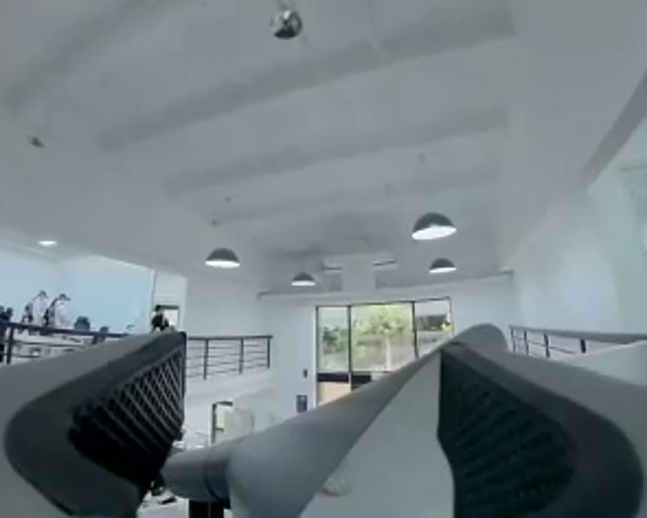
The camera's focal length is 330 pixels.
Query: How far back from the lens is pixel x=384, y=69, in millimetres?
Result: 2902
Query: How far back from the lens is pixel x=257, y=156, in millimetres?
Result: 4418
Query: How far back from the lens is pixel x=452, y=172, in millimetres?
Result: 4677
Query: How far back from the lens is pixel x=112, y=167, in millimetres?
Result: 4327
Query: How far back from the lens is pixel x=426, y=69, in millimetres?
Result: 2883
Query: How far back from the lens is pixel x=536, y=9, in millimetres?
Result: 1943
